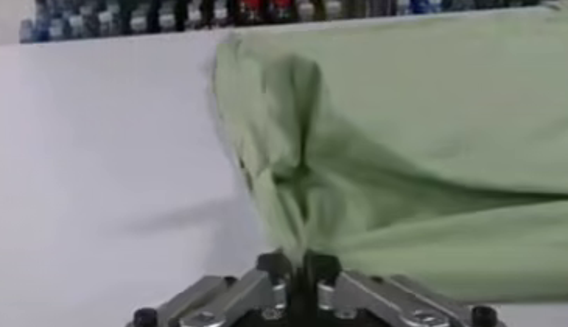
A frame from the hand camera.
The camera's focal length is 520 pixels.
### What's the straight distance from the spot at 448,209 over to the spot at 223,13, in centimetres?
112.4 cm

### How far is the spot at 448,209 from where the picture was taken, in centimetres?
28.2 cm

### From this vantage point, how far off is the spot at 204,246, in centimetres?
26.3 cm

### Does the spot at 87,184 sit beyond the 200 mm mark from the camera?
yep

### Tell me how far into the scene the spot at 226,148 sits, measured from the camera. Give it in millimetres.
337 mm

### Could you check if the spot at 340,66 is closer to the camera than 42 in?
yep

